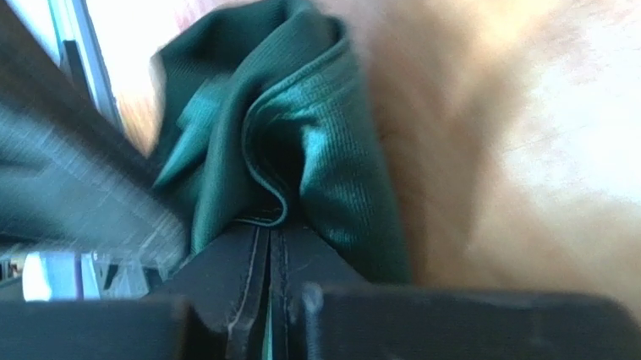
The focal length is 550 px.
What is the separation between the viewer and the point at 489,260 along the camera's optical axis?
0.108 metres

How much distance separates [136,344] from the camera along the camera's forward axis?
0.032m

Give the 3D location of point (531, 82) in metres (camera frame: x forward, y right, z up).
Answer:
(0.095, 0.036, 0.017)

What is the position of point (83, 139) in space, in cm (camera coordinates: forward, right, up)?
(11.1, -5.0, 0.8)

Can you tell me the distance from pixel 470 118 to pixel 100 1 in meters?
0.322

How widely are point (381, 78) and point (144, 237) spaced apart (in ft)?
0.213

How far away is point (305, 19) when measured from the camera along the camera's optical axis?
0.359 ft

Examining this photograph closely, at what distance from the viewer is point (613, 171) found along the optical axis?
86mm

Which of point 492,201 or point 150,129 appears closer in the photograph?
point 492,201

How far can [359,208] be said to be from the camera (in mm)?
106

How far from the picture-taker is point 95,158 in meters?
0.111

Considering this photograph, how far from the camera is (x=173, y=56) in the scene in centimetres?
12.2

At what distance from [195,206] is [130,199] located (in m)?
0.014

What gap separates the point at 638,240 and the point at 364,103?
51 mm

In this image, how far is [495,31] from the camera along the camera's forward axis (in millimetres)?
99

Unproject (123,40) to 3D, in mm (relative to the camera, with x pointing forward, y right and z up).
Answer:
(311, -118, 83)

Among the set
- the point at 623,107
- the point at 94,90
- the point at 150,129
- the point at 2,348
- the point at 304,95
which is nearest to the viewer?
the point at 2,348

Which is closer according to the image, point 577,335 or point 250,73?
point 577,335

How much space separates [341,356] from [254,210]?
8.0 cm

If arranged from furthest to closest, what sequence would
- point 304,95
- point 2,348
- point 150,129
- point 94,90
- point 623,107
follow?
point 94,90, point 150,129, point 304,95, point 623,107, point 2,348

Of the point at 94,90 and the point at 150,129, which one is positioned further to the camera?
the point at 94,90

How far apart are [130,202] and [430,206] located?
64 mm

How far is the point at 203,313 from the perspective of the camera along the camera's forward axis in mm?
70
